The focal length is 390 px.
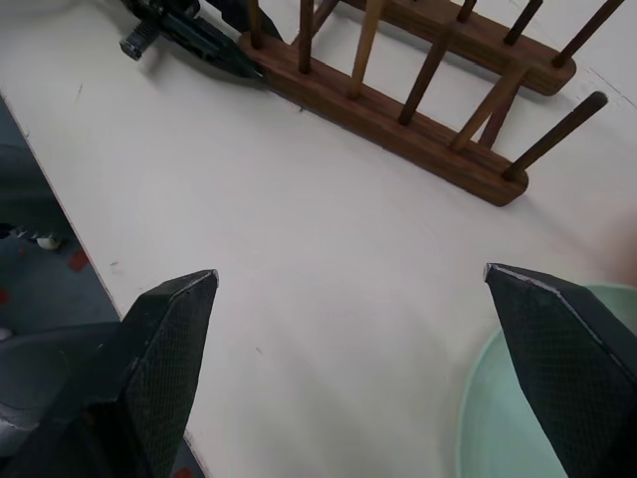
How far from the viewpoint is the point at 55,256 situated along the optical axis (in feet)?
3.15

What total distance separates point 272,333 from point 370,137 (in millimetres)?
141

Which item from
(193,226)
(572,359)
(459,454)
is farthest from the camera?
(193,226)

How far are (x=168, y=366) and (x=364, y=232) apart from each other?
7.13 inches

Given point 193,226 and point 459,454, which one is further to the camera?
point 193,226

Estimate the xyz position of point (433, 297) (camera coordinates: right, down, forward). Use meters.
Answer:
(0.070, 0.034, 0.229)

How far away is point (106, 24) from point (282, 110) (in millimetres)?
153

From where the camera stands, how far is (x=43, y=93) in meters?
0.27

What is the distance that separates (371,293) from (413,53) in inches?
7.63

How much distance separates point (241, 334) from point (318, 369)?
46mm

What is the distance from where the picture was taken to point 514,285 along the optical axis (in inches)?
3.51

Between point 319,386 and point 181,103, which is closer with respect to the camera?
point 319,386

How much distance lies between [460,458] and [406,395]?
1.46 inches

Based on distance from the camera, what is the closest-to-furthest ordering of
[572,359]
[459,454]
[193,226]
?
1. [572,359]
2. [459,454]
3. [193,226]

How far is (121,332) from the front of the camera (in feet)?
0.23

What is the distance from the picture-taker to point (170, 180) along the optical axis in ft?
0.80

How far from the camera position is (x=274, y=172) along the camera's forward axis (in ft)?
0.82

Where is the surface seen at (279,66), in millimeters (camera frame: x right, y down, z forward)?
(-23, -115, 261)

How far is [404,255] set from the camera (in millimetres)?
237

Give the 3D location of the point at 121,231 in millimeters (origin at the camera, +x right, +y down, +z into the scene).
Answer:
(-113, -4, 231)

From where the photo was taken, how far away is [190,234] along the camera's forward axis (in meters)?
0.23

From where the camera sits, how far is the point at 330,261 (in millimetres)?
233

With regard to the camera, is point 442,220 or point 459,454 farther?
point 442,220
